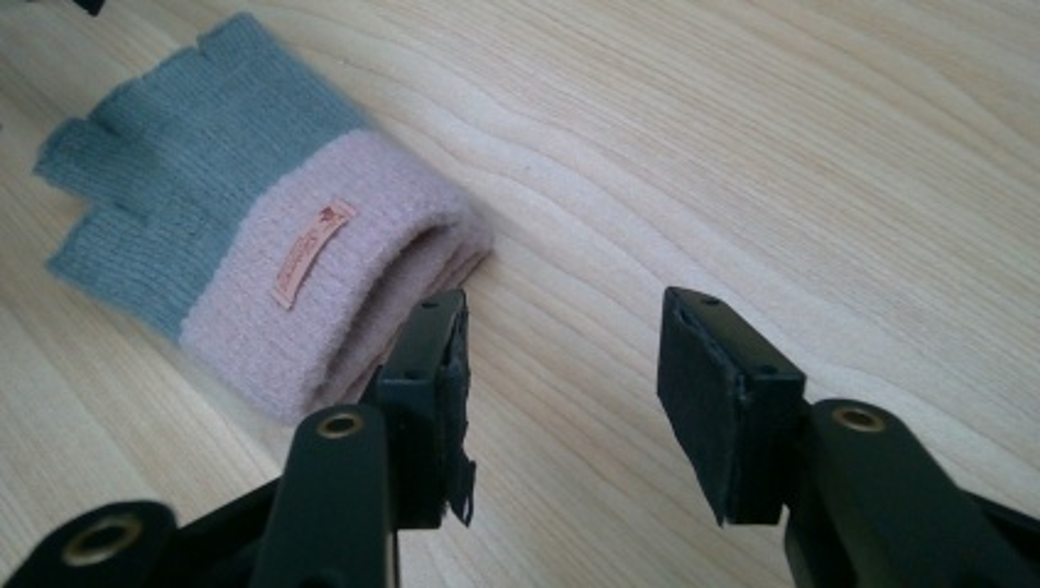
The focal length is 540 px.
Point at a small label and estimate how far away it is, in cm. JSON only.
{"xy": [337, 214], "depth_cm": 14.4}
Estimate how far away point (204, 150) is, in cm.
18.9
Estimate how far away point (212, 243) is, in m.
0.17
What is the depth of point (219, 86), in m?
0.20
